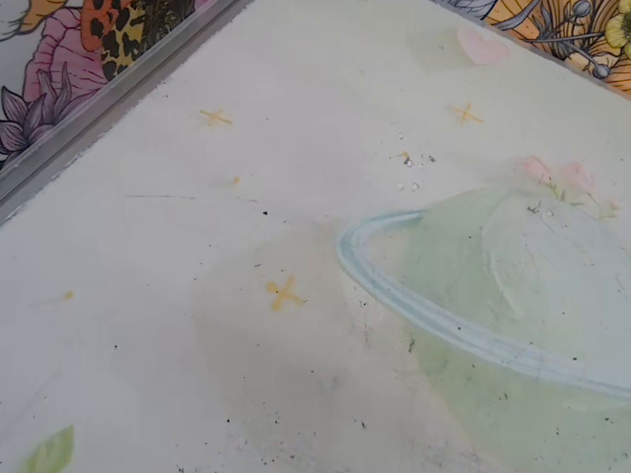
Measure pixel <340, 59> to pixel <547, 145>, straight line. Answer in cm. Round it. 18
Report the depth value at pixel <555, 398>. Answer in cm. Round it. 27
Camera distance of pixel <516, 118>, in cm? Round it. 40
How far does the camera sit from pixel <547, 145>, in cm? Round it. 39
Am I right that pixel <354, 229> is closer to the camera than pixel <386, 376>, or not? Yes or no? no
